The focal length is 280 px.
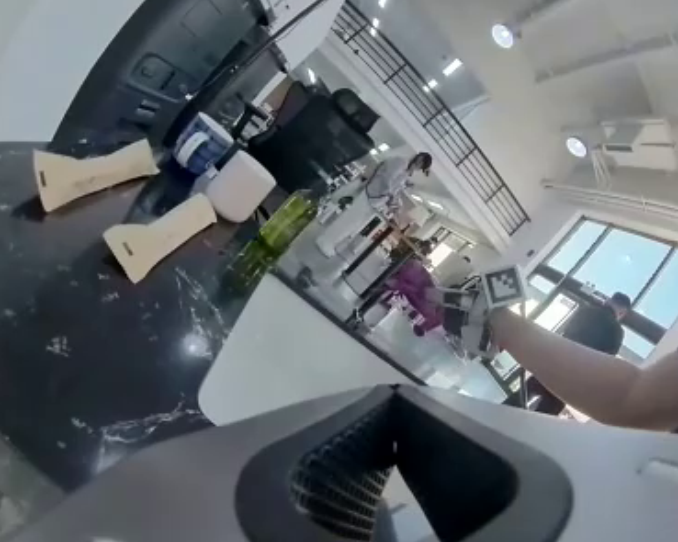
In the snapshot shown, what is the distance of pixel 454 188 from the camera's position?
17.468ft

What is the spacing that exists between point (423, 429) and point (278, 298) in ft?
1.178

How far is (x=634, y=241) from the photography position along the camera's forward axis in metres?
3.168

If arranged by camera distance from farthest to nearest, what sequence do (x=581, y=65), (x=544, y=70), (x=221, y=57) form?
(x=544, y=70) > (x=581, y=65) > (x=221, y=57)

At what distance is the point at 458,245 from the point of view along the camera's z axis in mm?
6053

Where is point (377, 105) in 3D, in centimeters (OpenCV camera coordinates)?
(66.1, -320.1, 478.3)

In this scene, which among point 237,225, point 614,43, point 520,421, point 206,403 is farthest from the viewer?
point 614,43

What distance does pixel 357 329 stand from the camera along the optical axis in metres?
0.546

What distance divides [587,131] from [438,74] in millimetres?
3222

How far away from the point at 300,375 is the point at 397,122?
5597 mm

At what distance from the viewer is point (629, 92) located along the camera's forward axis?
7.953ft

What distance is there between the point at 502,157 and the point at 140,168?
21.287 feet

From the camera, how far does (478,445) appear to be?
62mm

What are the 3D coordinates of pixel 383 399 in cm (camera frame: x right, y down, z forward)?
(1.5, 4.8, 9.8)

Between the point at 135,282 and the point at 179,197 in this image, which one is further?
the point at 179,197

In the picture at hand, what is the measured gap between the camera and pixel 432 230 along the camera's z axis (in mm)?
6152

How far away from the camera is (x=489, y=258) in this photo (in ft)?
18.909

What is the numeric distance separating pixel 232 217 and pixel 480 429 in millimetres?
463

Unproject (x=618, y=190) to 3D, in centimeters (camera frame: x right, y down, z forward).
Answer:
(501.6, -141.3, 335.8)

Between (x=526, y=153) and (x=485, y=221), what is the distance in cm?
182.5

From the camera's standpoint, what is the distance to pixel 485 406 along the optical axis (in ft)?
0.261

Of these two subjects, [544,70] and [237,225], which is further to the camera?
[544,70]

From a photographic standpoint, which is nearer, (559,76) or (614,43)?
(614,43)
